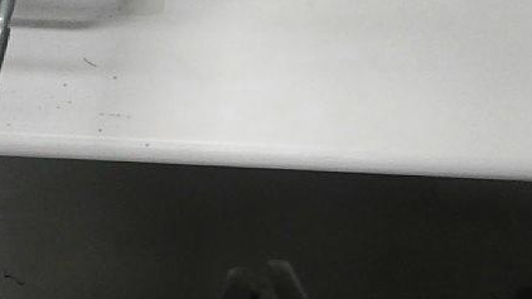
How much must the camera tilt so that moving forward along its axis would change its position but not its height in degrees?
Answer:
70 degrees.
